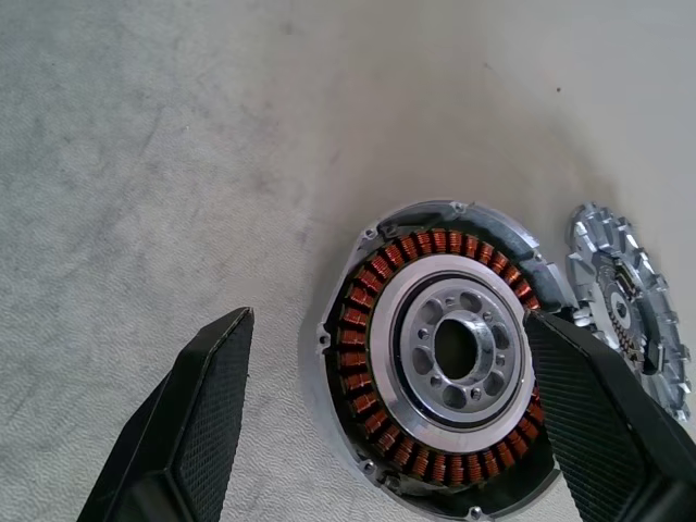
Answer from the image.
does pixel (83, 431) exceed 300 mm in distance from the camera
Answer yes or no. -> No
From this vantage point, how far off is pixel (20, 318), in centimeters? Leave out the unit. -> 11.0
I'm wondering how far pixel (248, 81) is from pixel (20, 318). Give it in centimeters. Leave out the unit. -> 10.7
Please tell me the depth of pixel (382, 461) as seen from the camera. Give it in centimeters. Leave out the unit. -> 11.8
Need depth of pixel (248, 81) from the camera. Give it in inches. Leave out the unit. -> 6.2
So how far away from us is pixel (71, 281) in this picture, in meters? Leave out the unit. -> 0.117
